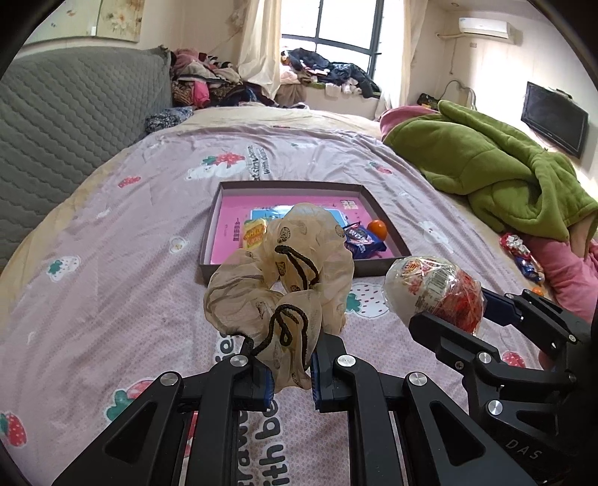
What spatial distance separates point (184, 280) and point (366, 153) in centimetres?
69.0

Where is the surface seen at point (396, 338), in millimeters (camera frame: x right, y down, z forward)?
(118, 95, 239)

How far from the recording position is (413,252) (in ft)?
1.20

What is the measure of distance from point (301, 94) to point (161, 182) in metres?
2.46

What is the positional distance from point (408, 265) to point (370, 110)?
312.3 centimetres

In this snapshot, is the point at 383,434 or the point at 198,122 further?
the point at 198,122

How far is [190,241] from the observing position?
32.8 centimetres

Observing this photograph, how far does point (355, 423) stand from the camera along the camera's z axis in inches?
2.01

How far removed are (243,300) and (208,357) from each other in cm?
15.3

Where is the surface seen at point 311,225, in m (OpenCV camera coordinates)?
(0.008, -0.015, 0.112)

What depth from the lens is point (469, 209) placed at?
0.55m

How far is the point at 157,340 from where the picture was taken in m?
0.21

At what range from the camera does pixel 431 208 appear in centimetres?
49.0

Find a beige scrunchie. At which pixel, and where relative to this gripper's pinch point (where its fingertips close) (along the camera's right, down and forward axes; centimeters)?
(284, 277), offset (-0.5, -2.6, -2.7)

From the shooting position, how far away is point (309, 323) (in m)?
0.09

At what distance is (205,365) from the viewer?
0.20 metres

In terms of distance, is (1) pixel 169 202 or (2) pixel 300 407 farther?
(1) pixel 169 202

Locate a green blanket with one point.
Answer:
(497,168)
